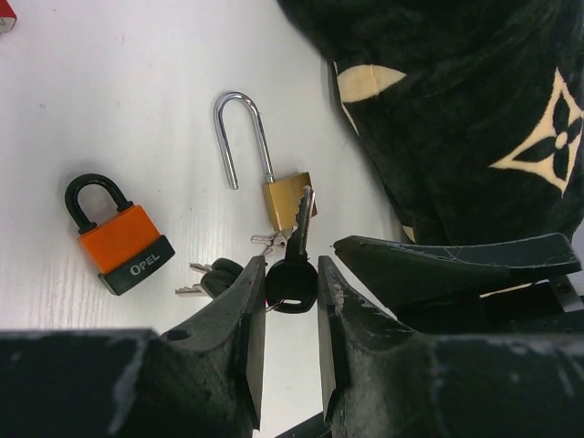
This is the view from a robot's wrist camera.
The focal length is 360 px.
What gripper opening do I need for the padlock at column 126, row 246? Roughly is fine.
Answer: 4 centimetres or so.
